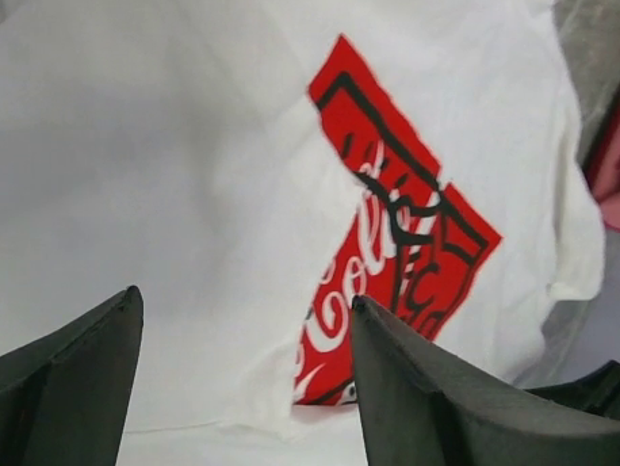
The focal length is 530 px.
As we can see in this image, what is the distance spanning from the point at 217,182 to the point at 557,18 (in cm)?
28.3

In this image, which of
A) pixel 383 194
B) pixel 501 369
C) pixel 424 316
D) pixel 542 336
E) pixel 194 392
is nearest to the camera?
pixel 194 392

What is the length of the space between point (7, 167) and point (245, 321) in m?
0.14

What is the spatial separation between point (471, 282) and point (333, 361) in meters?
0.15

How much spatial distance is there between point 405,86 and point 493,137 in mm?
113

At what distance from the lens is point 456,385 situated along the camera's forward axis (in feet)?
0.28

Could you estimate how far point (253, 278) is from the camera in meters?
0.27

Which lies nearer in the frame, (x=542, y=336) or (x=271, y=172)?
(x=271, y=172)

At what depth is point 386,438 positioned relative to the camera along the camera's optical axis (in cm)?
10.8

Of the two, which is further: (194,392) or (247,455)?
(247,455)

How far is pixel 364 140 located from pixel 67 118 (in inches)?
6.23

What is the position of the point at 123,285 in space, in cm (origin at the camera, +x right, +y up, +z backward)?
(-7.9, -2.2, -21.8)

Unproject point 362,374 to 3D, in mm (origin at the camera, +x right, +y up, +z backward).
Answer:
(13, -36, -136)

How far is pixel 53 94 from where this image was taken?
0.17m

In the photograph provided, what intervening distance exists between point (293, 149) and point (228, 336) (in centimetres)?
10.1

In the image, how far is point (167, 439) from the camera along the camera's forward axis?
10.62 inches

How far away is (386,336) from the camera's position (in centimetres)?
11.1

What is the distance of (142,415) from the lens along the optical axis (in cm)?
25.2

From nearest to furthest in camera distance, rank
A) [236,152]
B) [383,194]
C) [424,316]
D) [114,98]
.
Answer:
[114,98] < [236,152] < [383,194] < [424,316]

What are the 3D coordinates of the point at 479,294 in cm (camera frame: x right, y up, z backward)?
(14.3, -5.2, -46.0)

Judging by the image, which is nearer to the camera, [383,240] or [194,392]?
[194,392]

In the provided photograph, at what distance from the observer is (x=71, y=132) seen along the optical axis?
18.0 centimetres

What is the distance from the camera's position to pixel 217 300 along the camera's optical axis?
25.7 cm
